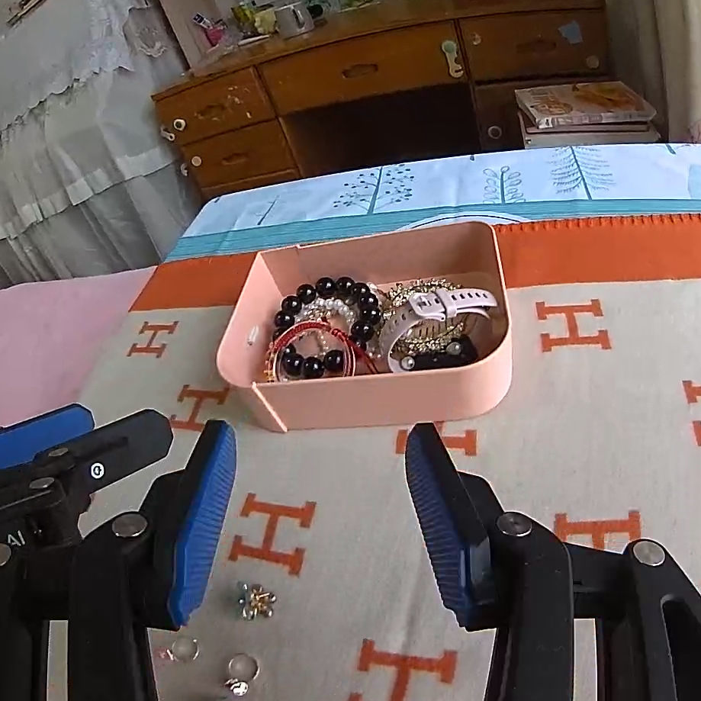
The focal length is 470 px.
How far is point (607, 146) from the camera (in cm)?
40.2
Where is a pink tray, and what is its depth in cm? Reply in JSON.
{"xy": [461, 254], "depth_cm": 32.4}
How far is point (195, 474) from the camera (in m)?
0.095
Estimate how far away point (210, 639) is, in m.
0.205
